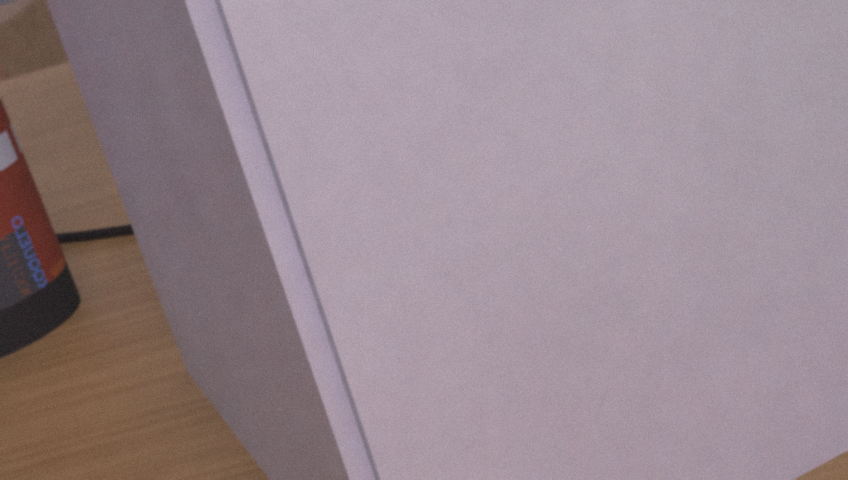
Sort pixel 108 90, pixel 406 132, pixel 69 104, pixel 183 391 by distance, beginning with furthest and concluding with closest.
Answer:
pixel 69 104
pixel 183 391
pixel 108 90
pixel 406 132

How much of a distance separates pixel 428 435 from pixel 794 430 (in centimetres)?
7.5

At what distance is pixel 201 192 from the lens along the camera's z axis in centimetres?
24.2

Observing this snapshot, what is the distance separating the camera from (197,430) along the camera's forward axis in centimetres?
34.5

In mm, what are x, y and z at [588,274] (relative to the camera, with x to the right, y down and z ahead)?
(28, 6, 224)

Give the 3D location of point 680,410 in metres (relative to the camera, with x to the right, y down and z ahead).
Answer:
(0.046, 0.030, 0.237)

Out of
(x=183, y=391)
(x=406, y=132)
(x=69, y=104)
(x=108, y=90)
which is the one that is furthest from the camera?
(x=69, y=104)

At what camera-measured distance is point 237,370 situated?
11.34 inches

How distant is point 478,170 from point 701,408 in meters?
0.07

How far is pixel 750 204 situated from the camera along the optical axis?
23.4cm

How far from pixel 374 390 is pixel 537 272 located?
33mm

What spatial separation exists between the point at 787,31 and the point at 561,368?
7.0cm

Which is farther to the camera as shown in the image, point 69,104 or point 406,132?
point 69,104

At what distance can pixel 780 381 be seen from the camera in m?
0.24

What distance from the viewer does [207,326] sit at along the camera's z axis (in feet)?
1.00

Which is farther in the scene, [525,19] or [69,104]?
[69,104]

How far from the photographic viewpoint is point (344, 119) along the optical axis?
20.1cm

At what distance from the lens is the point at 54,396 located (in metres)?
0.39

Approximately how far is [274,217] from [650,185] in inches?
2.56

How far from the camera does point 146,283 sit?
0.47 metres

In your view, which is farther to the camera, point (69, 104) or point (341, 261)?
point (69, 104)

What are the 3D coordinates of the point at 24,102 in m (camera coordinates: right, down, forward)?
(-0.270, -0.093, 0.900)
